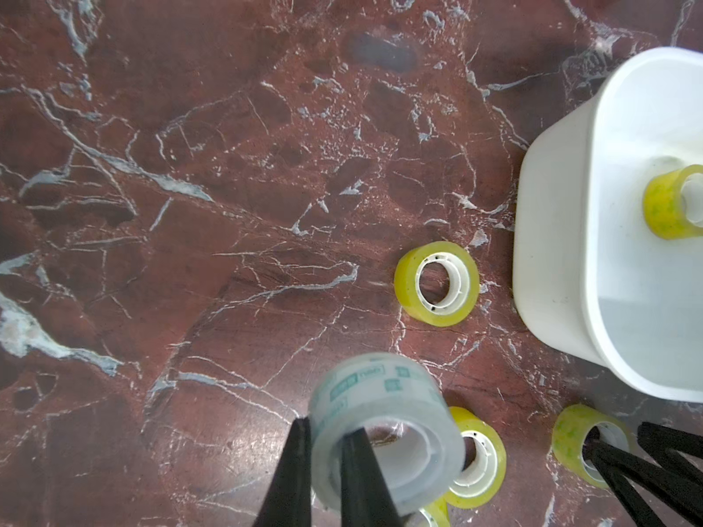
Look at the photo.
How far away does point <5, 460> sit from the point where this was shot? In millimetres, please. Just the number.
141
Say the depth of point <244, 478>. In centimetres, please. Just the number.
16.8
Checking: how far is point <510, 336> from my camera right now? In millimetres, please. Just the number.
213
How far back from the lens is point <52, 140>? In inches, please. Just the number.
6.0
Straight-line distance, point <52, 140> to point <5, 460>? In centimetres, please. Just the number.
16.5
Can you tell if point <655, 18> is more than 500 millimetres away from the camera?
no
